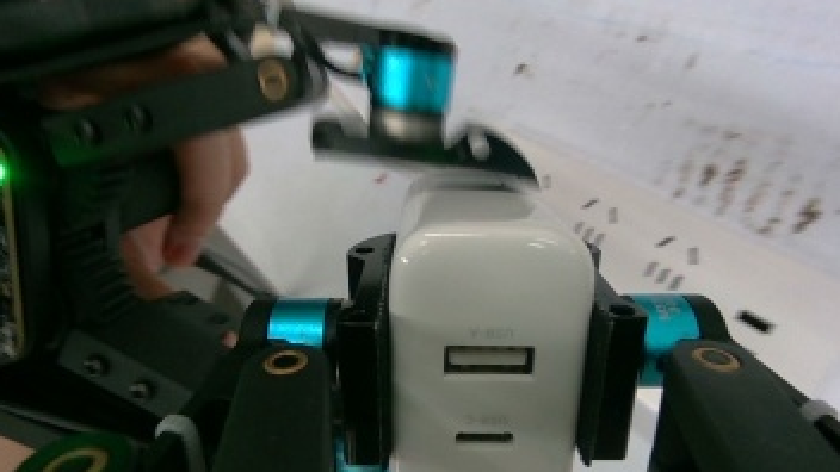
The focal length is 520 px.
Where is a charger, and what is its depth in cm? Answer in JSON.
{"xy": [490, 294], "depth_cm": 7.8}
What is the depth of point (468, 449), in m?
0.086
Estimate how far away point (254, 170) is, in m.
0.528
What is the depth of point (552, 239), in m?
0.076
